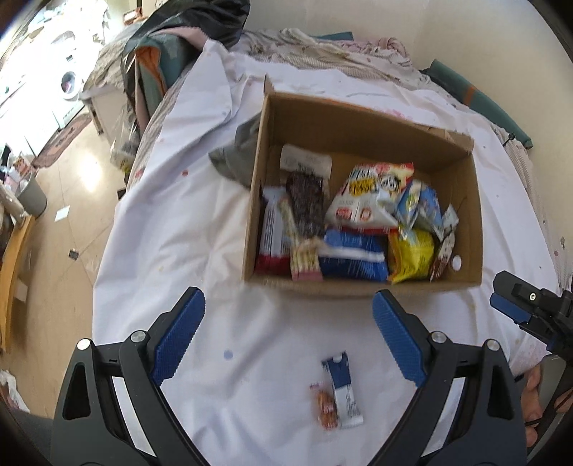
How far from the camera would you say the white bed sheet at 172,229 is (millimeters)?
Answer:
Approximately 266 mm.
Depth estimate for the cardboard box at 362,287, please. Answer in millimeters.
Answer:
Approximately 198 mm.
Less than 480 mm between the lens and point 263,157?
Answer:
Yes.
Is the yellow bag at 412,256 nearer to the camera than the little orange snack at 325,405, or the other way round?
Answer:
The little orange snack.
